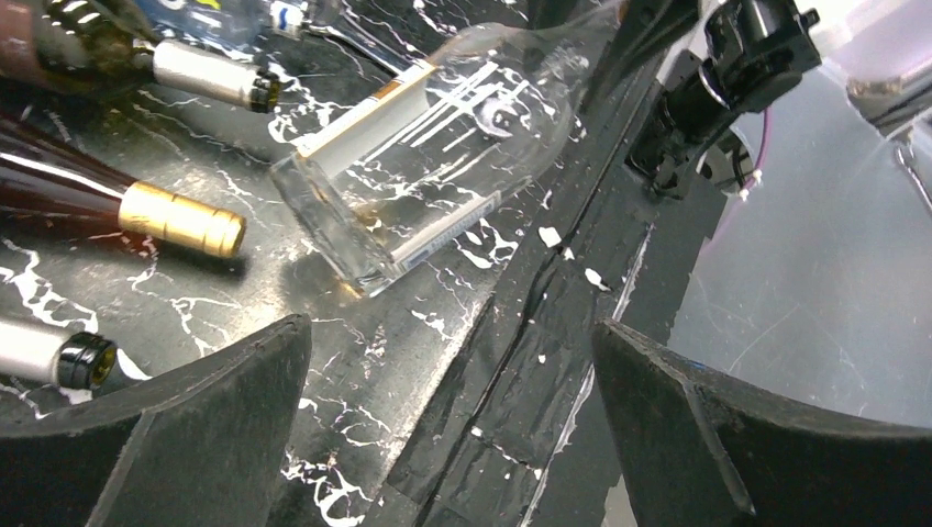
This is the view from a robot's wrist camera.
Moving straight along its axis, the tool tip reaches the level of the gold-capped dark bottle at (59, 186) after 12 centimeters.
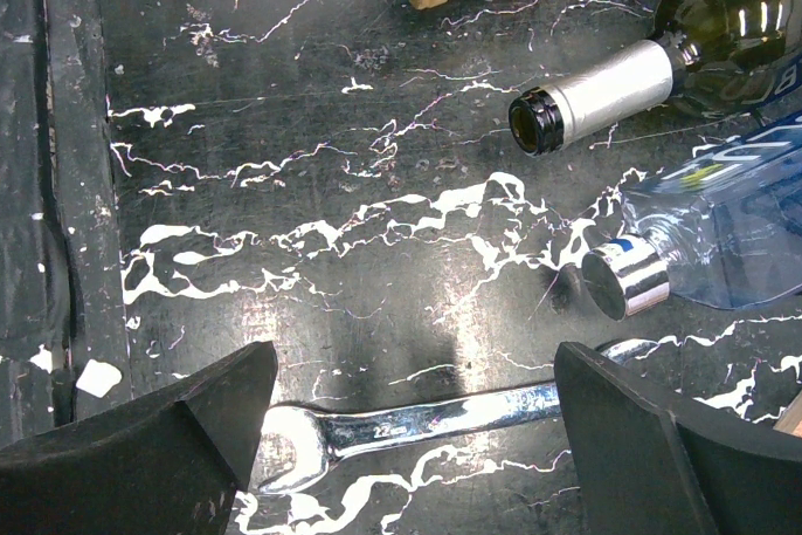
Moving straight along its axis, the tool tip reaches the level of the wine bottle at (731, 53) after 14 centimeters.
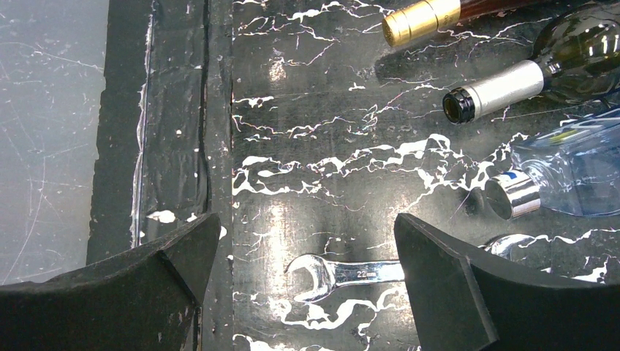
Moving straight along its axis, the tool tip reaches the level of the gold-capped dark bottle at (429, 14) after 20 centimeters.
